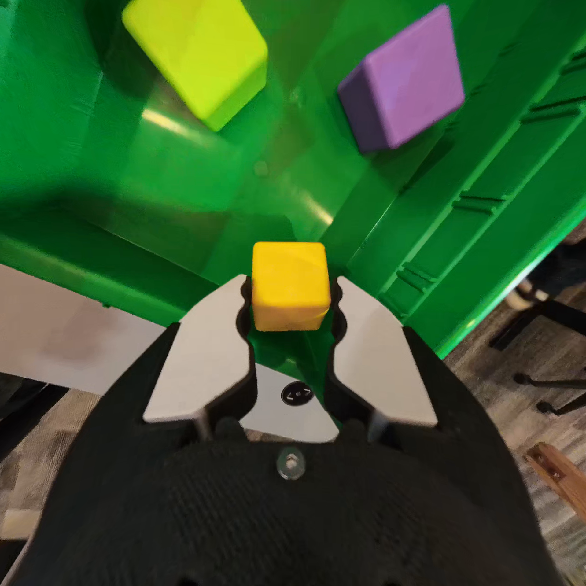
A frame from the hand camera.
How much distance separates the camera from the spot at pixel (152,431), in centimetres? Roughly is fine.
about 6 centimetres
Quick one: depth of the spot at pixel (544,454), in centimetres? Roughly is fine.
about 171 centimetres
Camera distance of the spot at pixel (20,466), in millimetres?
about 1208 millimetres
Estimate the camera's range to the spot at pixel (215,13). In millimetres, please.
about 95 millimetres
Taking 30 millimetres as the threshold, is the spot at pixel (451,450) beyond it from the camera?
yes
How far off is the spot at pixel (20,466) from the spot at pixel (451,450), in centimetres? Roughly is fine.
about 197 centimetres
